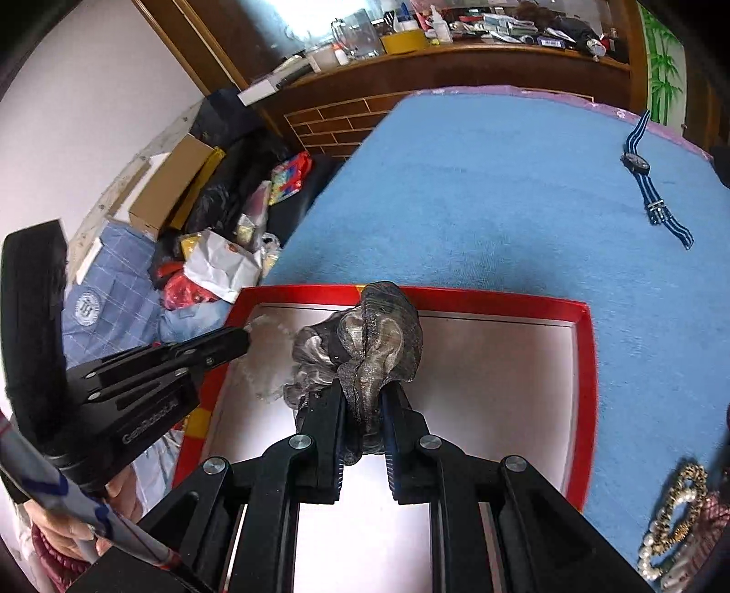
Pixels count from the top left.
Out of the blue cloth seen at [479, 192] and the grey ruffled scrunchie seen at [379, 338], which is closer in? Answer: The grey ruffled scrunchie.
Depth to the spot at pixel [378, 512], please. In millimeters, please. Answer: Approximately 134 mm.
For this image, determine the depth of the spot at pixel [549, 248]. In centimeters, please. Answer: Approximately 18.2 cm.
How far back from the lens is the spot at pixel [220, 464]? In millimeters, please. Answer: Approximately 64 mm.
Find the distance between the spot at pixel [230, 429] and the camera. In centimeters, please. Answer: Approximately 19.7 cm.
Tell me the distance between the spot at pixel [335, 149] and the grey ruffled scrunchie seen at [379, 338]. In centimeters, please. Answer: Approximately 96.8 cm.
